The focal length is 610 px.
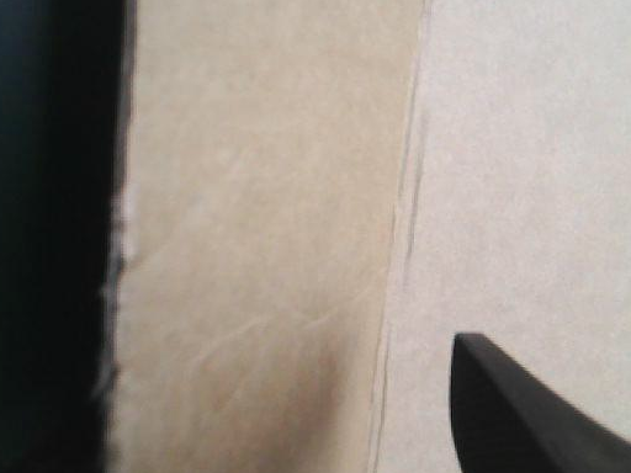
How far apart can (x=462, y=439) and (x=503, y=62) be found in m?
0.107

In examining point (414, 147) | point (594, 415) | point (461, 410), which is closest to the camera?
point (461, 410)

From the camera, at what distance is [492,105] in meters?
0.173

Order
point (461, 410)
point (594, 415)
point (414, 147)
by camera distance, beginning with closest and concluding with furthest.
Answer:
point (461, 410) → point (414, 147) → point (594, 415)

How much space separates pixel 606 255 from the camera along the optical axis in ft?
0.681

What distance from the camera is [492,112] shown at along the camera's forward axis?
6.84 inches

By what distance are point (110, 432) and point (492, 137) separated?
0.133 meters

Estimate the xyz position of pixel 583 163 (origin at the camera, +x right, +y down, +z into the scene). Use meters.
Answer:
(0.084, -0.023, 0.193)

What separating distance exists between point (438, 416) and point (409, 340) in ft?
0.098

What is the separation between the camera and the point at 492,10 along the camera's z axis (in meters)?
0.162

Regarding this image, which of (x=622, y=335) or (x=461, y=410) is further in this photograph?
(x=622, y=335)

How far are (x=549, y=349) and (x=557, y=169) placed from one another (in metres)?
0.061

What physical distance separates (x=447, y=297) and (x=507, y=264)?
2.3 centimetres

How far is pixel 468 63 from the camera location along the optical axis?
0.537 feet

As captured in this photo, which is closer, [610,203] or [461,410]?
[461,410]

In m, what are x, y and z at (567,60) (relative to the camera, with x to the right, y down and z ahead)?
(0.075, -0.052, 0.181)

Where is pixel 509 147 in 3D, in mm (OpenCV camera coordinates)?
(57, -26, 179)

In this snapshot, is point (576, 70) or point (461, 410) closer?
point (461, 410)

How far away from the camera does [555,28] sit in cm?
17.6

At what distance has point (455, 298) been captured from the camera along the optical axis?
0.184 m

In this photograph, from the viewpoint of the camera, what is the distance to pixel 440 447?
0.641 ft

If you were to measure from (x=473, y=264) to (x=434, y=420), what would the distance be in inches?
1.99

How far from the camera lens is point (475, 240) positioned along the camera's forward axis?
0.597 ft
